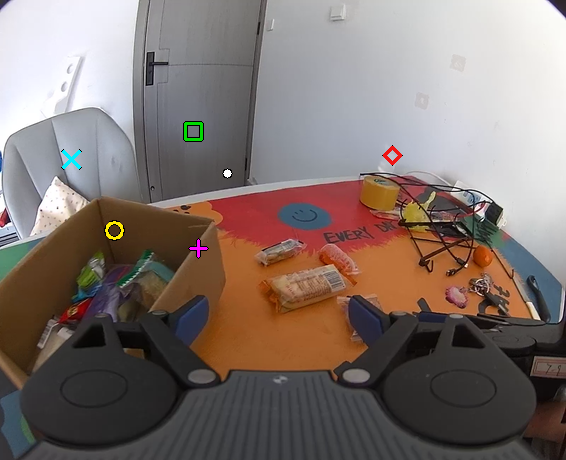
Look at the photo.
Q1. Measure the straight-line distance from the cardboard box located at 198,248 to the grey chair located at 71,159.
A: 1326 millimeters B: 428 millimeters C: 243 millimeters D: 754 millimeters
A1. D

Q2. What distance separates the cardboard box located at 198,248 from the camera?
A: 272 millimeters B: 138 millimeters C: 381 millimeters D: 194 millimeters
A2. D

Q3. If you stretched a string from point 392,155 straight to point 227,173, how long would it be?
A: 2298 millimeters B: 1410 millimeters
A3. B

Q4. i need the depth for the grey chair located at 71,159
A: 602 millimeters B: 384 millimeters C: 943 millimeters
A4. A

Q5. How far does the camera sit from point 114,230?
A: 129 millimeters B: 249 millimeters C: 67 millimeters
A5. B

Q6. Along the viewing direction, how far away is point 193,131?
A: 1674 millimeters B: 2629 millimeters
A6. A

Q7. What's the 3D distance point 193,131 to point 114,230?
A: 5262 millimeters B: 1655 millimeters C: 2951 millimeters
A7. B

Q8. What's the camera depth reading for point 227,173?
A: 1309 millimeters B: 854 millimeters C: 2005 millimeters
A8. C

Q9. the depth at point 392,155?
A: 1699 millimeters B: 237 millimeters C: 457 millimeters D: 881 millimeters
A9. D

